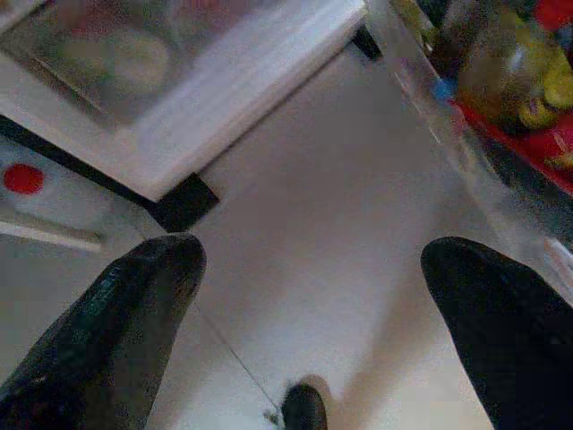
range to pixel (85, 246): 66 centimetres
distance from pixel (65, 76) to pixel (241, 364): 54 centimetres
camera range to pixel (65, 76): 50 centimetres
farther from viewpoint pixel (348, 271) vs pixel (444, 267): Pixel (348, 271)
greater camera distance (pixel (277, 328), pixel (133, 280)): Pixel (277, 328)
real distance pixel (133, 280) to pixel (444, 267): 8 centimetres
